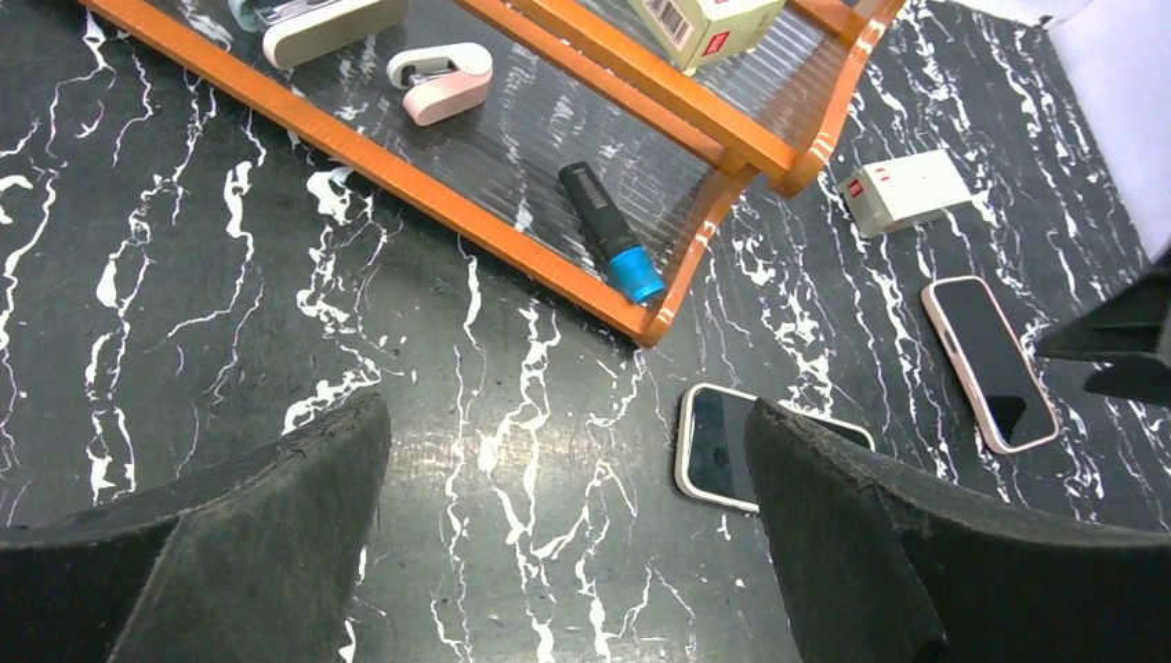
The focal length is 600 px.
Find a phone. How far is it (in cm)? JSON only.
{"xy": [986, 352], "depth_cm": 51.4}
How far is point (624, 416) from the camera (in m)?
0.39
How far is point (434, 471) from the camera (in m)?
0.34
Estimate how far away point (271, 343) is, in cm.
33.4
